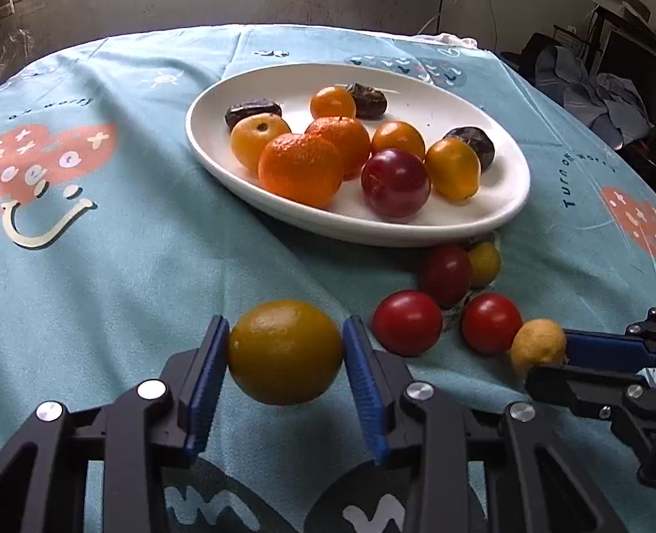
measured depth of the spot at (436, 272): 16.9 centimetres.
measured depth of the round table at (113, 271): 15.6 centimetres.
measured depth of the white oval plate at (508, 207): 18.7 centimetres.
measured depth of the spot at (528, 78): 93.1 centimetres.
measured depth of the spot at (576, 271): 20.4 centimetres.
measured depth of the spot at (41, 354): 11.7 centimetres.
